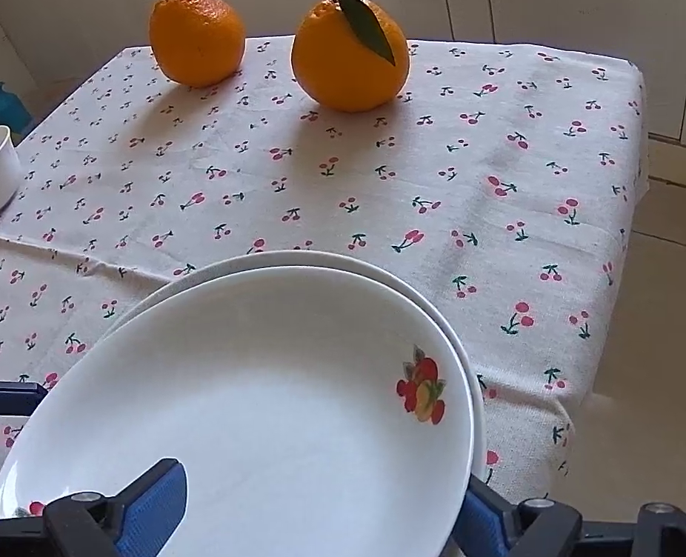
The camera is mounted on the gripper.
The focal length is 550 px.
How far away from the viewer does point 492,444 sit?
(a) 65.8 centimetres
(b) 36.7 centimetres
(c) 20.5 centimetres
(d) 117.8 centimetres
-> (c)
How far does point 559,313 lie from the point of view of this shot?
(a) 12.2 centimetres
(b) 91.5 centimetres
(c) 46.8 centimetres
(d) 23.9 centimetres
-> (d)
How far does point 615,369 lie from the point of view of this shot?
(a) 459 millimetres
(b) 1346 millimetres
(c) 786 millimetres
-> (c)
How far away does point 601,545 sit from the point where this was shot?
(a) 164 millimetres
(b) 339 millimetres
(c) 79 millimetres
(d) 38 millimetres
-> (c)
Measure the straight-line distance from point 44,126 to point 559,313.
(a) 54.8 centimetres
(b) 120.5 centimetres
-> (a)
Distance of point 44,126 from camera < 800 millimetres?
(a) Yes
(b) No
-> (a)
